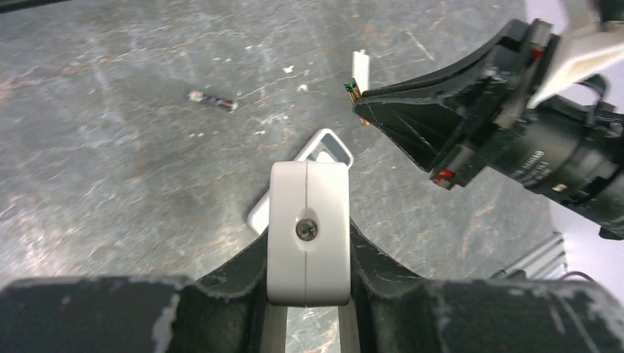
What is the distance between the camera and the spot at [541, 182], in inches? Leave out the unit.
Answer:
7.4
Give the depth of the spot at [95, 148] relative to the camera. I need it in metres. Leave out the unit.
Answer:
0.241
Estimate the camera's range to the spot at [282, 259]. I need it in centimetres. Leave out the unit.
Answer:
7.3
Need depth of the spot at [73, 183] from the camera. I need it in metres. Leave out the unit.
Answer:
0.233
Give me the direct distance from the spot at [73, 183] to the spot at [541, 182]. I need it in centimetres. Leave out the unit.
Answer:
31.7
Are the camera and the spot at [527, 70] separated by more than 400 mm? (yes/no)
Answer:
no
